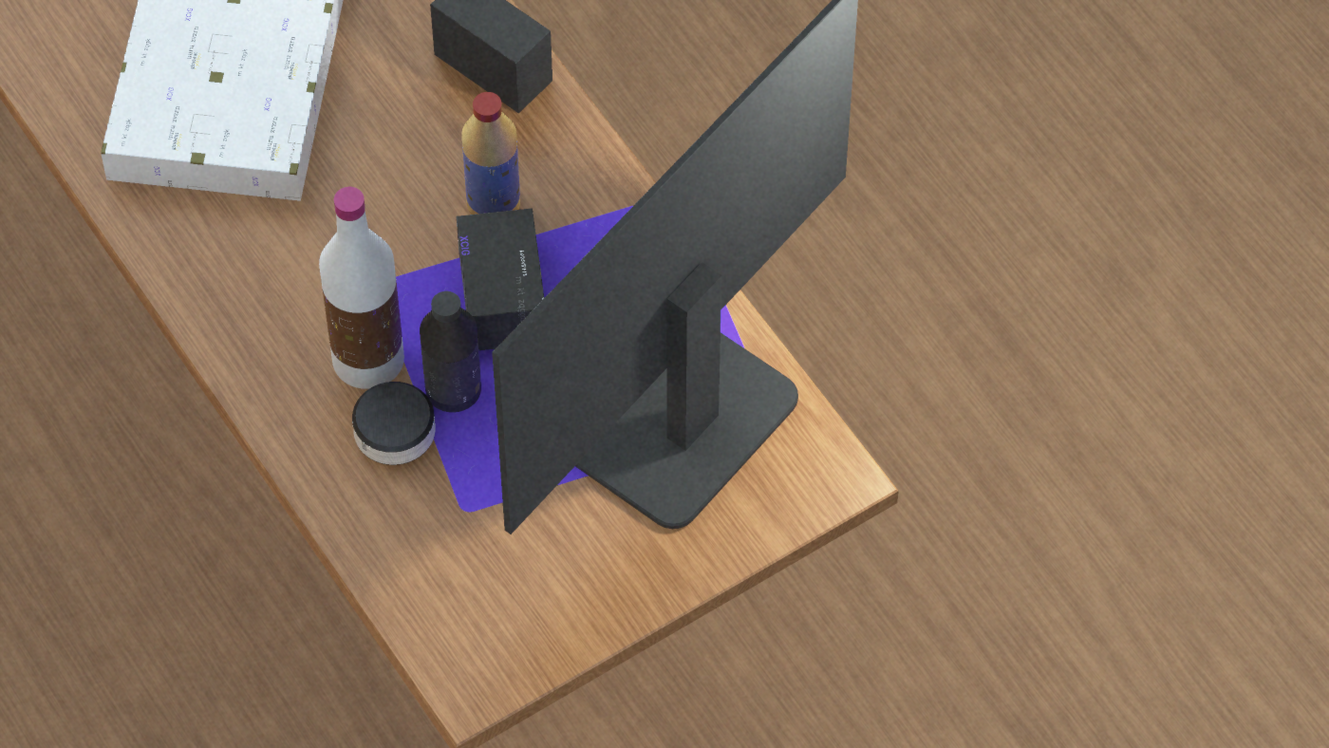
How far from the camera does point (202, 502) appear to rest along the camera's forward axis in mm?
4908

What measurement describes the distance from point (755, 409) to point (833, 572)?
29.47 inches

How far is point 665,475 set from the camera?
4.105 m

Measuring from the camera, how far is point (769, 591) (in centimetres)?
484.4

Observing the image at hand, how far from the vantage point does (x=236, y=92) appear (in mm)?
4303

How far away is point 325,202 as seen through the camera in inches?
169.03

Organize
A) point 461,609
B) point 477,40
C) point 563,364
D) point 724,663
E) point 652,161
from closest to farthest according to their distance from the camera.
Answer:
point 563,364 → point 461,609 → point 477,40 → point 724,663 → point 652,161

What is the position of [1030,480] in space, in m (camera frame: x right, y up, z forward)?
(0.453, -0.132, 4.925)

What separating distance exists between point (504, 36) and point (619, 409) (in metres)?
0.530

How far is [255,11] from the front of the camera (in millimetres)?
4359

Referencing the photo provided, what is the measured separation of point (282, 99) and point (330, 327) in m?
0.327

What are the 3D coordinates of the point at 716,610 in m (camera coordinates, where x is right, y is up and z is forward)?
(0.063, -0.288, 4.830)

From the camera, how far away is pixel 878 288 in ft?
16.639

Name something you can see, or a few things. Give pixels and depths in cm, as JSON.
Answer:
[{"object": "bottle", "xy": [361, 298], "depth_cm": 402.0}, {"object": "can", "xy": [393, 422], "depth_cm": 410.9}]

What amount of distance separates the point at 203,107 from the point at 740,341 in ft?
2.093

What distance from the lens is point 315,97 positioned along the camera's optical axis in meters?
4.317

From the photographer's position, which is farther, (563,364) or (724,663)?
(724,663)

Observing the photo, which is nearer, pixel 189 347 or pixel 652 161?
pixel 189 347
